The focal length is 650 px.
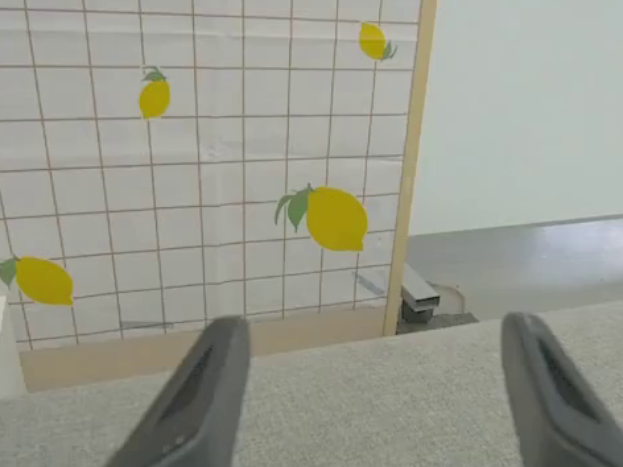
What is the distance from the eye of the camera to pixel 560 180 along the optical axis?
113.8cm

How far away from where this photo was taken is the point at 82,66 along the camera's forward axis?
0.655 m

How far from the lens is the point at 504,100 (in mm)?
1036

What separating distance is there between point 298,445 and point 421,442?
0.146ft

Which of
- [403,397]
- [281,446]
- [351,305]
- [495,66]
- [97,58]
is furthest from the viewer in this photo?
[495,66]

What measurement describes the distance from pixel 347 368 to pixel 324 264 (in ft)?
1.833

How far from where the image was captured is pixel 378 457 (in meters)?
0.221

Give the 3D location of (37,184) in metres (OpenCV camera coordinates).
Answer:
(-0.281, -0.050, 0.688)

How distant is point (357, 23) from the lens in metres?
0.718

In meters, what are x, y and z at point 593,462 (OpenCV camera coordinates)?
(0.042, 0.034, 0.093)

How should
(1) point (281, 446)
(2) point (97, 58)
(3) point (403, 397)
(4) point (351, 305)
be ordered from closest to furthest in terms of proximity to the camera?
(1) point (281, 446) → (3) point (403, 397) → (2) point (97, 58) → (4) point (351, 305)

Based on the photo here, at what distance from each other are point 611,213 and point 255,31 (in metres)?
0.836

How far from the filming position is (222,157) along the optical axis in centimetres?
73.5

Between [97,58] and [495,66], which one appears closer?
[97,58]

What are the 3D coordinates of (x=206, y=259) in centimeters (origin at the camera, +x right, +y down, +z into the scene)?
(-12.5, 3.1, 78.2)

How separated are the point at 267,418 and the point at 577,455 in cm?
16.2

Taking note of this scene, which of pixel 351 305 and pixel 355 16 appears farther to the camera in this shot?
pixel 351 305

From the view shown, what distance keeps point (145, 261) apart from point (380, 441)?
57.4 cm

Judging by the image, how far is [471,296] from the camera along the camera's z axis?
42.01 inches

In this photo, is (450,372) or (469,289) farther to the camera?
(469,289)

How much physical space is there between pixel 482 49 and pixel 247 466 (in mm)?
890

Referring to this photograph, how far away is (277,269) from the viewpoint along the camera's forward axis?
81.9 cm

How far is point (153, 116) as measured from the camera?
2.277 feet
